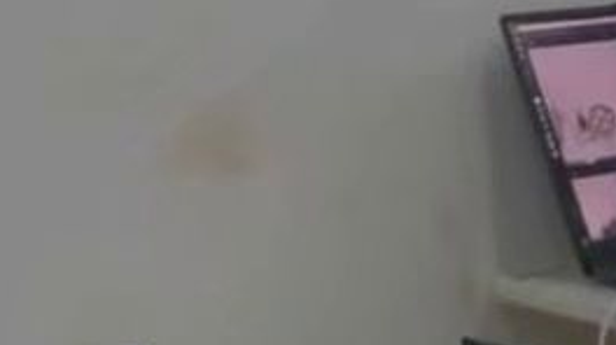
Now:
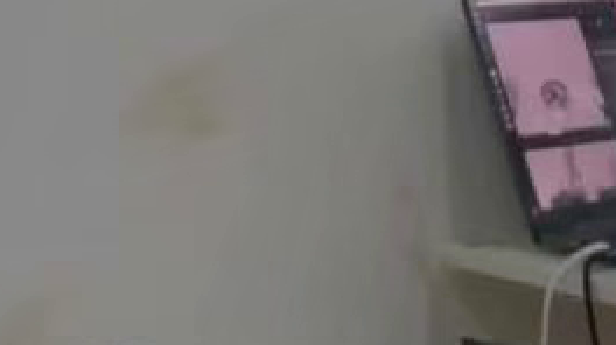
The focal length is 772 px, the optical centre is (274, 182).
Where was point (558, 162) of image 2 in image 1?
[608, 188]
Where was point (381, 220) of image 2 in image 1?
[426, 253]
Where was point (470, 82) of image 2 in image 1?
[513, 109]
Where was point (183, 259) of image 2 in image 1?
[226, 300]
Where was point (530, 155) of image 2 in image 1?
[579, 182]
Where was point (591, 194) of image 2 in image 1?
out of view
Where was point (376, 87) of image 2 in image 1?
[417, 118]
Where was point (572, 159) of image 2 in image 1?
out of view
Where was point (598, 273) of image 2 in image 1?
out of view
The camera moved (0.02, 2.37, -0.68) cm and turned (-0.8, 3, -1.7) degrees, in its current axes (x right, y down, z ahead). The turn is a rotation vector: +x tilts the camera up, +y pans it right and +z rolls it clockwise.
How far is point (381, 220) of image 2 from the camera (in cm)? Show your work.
In image 1: (426, 253)
Lens distortion: small
Without the rotation = (426, 253) rotated by (0.8, -3, 1.7) degrees = (382, 245)
Disparity in y = 245 - 220 = 25 px
Pixels from centre = 245 - 182 = 63 px
Depth = (focal length * move down - pixels from centre * move ahead) / disparity = (772 * 2.37 - 63 * (-0.68)) / 25 = (1829.64 - (-42.84)) / 25 = 1872.48 / 25 = 74.9 cm
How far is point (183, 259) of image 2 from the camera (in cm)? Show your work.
In image 1: (226, 300)
Lens distortion: small
Without the rotation = (226, 300) rotated by (0.8, -3, 1.7) degrees = (182, 287)
Disparity in y = 287 - 259 = 28 px
Pixels from centre = 287 - 182 = 105 px
Depth = (focal length * move down - pixels from centre * move ahead) / disparity = (772 * 2.37 - 105 * (-0.68)) / 28 = (1829.64 - (-71.4)) / 28 = 1901.04 / 28 = 67.9 cm
